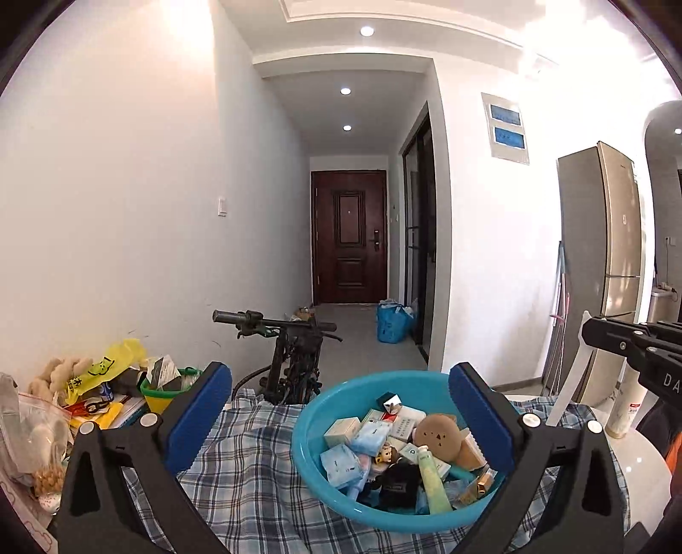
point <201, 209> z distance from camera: 1034 millimeters
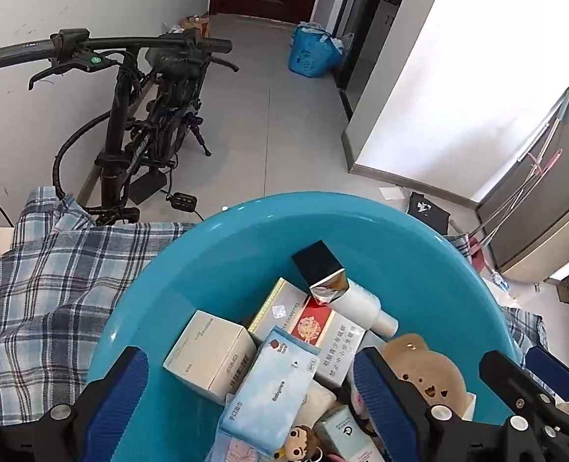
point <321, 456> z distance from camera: 166 millimeters
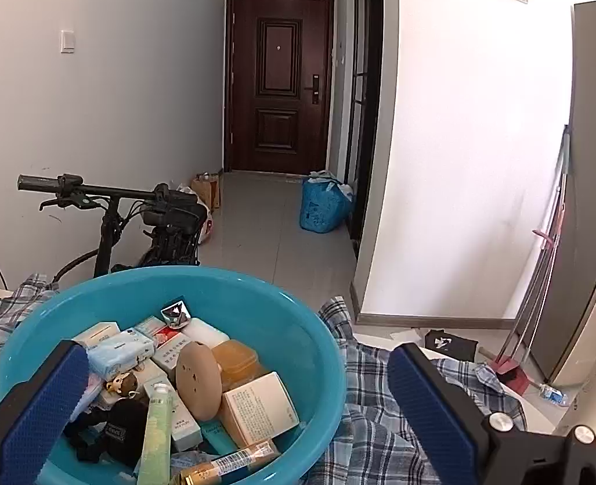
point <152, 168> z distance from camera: 2077 millimeters
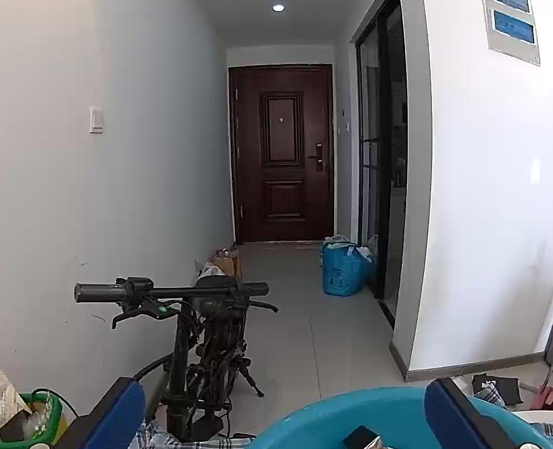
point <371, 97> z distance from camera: 2551 millimeters
